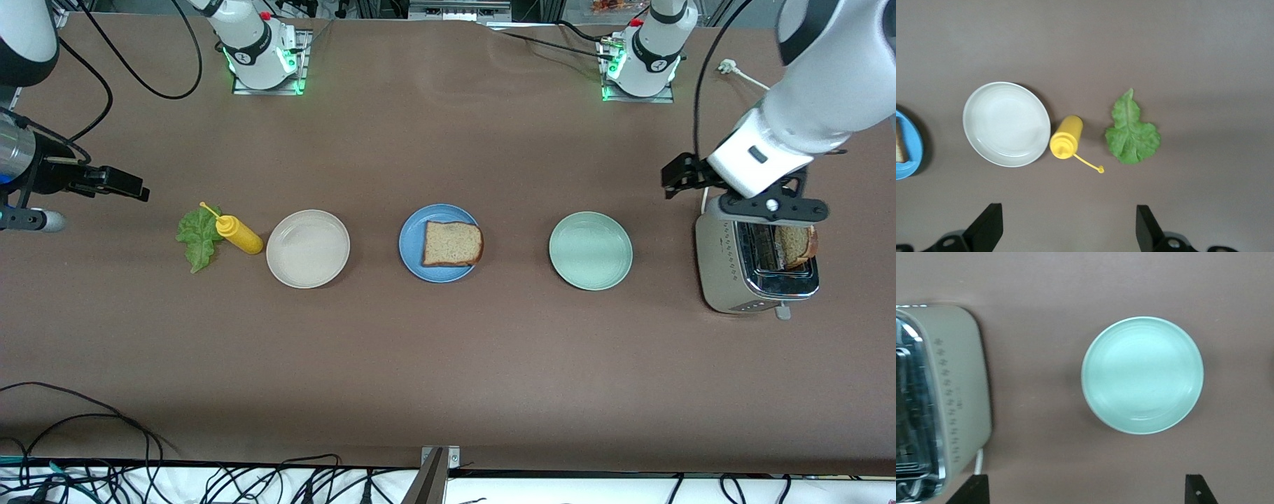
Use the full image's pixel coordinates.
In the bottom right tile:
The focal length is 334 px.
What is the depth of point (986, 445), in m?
0.595
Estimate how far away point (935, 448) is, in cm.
41.2
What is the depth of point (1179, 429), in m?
0.588
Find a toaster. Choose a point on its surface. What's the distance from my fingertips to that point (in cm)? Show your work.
Where the fingertips would meet: pixel (1088, 481), depth ≈ 16.4 cm
Toaster: pixel (952, 395), depth ≈ 43.7 cm
Forward = object depth − fingertip depth = 43.7 − 16.4 = 27.3 cm
Right of the fingertips ≈ -19.7 cm
Down from the fingertips ≈ -1.0 cm
Total distance = √(forward² + right² + down²) = √(27.3² + (-19.7)² + (-1.0)²) = 33.7 cm
